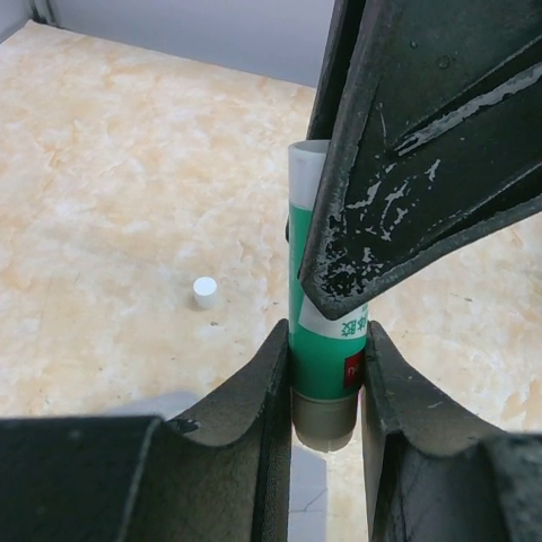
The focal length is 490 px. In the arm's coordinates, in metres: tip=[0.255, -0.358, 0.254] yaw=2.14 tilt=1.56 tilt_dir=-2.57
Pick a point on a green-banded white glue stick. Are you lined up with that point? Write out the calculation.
Green-banded white glue stick: at (326, 341)
Going straight down, the gripper lands at: (329, 334)
Error right in the picture ≈ -0.004 m
Error up in the picture ≈ -0.020 m
Picture right, in the arm's axes = (cos(yaw), sin(yaw)) = (cos(2.14), sin(2.14)) = (-0.539, 0.842)
Picture up, in the arm's axes = (-sin(yaw), cos(yaw)) = (-0.842, -0.539)
Move = error right · picture right + error up · picture up = -0.004 · (-0.539, 0.842) + (-0.020) · (-0.842, -0.539) = (0.019, 0.007) m
New position = tip + move = (0.255, -0.358) + (0.019, 0.007) = (0.274, -0.351) m
Length of the move = √(0.019² + 0.007²) = 0.02025 m
Lined up (within 0.02 m)? 0.02025 ≥ 0.02, so no
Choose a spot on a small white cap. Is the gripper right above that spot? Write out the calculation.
Small white cap: at (323, 418)
Going straight down, the gripper lands at: (329, 334)
Error right in the picture ≈ -0.001 m
Error up in the picture ≈ -0.030 m
Picture right, in the arm's axes = (cos(yaw), sin(yaw)) = (cos(2.14), sin(2.14)) = (-0.539, 0.842)
Picture up, in the arm's axes = (-sin(yaw), cos(yaw)) = (-0.842, -0.539)
Move = error right · picture right + error up · picture up = -0.001 · (-0.539, 0.842) + (-0.030) · (-0.842, -0.539) = (0.026, 0.015) m
New position = tip + move = (0.255, -0.358) + (0.026, 0.015) = (0.281, -0.343) m
Length of the move = √(0.026² + 0.015²) = 0.030 m
Lined up (within 0.02 m)? 0.030 ≥ 0.02, so no
